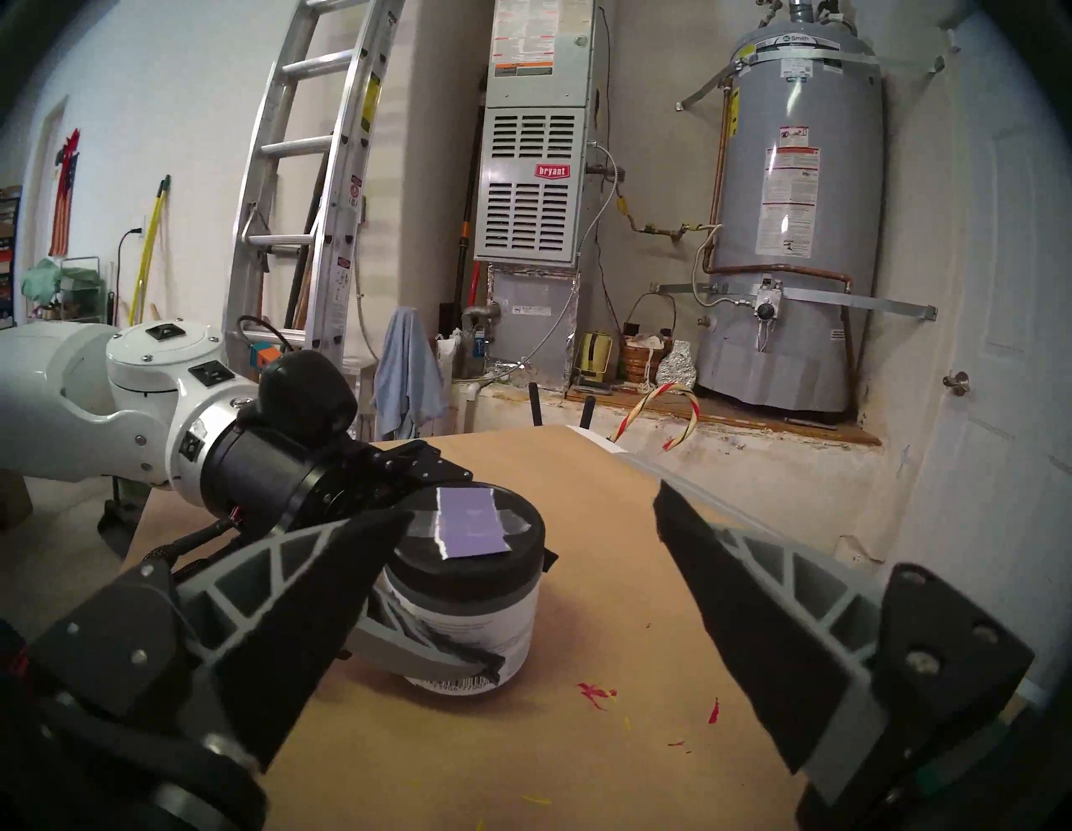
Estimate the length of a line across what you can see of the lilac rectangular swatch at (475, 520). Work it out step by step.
Physical span ≈ 2.9 cm
Endpoints: (435, 524), (499, 518)
Apparent span = √((499 − 435)² + (524 − 518)²) = 64 px
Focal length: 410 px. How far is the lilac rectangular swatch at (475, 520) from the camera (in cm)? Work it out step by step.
Depth = focal length × physical span ÷ apparent span = 410 × 2.9 ÷ 64 = 18.6 cm
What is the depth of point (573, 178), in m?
1.27
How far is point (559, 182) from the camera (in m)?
1.28
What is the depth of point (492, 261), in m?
1.40
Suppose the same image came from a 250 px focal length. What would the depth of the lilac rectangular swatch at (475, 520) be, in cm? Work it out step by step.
Depth = focal length × physical span ÷ apparent span = 250 × 2.9 ÷ 64 = 11.3 cm
